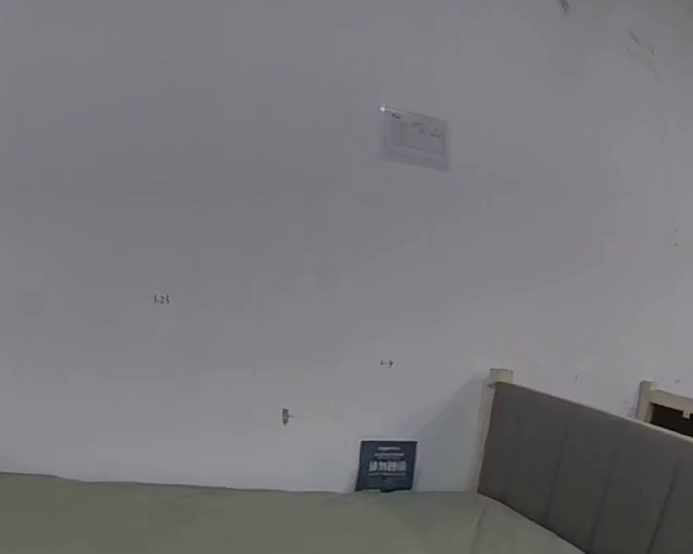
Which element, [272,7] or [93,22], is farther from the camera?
[272,7]

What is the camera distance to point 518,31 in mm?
1528

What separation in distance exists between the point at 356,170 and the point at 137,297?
67.3 centimetres

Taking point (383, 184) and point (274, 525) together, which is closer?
point (274, 525)

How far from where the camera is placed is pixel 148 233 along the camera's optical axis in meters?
1.082

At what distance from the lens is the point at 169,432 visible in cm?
105.8

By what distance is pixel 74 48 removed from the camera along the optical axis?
1.052m

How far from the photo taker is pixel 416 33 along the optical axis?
1.380 metres

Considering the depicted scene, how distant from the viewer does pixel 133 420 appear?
3.380ft

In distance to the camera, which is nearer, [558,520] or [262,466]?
[558,520]

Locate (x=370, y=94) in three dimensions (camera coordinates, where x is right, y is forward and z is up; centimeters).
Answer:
(9.3, 130.6, 52.4)

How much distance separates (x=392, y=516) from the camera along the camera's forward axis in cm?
96.8

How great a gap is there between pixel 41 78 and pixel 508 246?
4.667ft

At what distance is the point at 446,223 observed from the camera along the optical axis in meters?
1.347

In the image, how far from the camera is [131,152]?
1.083 metres

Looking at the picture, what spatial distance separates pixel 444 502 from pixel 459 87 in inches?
46.98

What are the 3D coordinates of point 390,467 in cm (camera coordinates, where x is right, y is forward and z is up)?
(14.2, 123.7, -52.1)

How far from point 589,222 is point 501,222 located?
41.2cm

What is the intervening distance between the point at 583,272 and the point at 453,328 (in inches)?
22.89

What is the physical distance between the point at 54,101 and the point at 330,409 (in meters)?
1.124

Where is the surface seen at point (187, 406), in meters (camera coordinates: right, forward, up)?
(-0.394, 1.079, -0.323)
